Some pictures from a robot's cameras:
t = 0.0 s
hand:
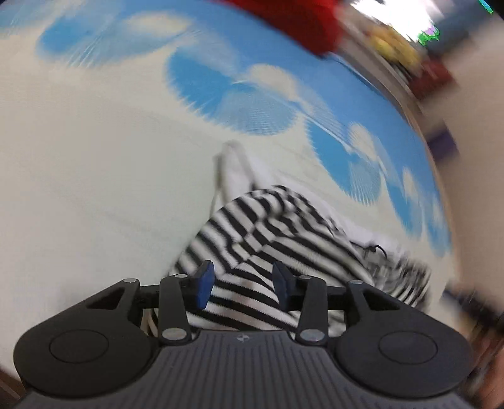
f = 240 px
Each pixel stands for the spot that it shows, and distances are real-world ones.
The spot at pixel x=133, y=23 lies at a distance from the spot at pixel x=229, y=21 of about 29.4 cm.
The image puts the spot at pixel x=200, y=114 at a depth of 32.5 cm.
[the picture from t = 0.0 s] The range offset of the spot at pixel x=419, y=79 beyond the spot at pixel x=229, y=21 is 58.3 cm.
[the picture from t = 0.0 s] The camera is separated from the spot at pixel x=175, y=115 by 30.1 cm.
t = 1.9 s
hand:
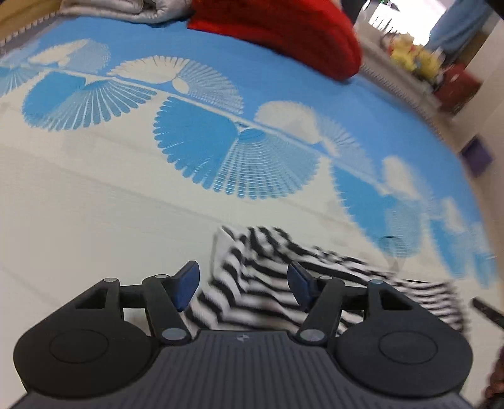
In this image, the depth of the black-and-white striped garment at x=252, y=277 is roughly 22.6 cm.
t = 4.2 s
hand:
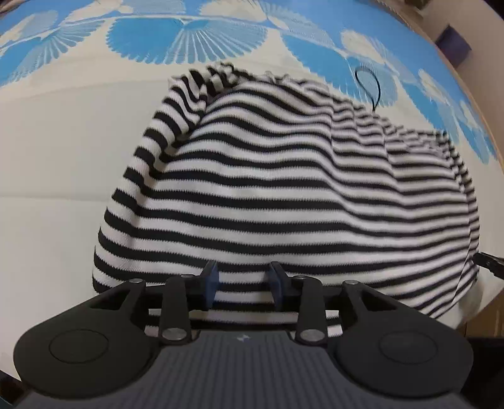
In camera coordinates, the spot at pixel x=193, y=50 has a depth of 26.6 cm.
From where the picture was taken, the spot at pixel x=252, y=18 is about 33.2 cm away.
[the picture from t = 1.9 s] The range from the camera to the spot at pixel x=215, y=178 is 29.2 cm.
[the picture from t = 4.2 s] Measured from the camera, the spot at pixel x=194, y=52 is 26.4 cm away.
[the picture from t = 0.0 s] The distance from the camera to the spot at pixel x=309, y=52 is 68.1 cm.
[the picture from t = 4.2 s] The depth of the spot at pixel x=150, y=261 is 13.7 cm.
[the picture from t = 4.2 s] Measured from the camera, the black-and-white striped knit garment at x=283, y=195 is 15.7 cm away.
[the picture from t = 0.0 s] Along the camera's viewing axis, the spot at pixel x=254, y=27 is 55.1 cm out.
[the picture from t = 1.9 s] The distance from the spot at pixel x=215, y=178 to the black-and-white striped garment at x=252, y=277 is 13.4 cm.
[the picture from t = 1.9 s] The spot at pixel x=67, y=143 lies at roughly 23.7 cm from the camera.
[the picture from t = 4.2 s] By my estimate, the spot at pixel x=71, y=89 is 20.3 cm from the camera.
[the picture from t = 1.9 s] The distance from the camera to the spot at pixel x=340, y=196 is 35.7 cm.
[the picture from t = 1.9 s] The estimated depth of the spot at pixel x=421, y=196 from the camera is 48.0 cm.
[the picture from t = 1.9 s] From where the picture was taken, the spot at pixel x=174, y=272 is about 21.9 cm away.
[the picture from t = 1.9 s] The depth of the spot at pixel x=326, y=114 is 48.7 cm.
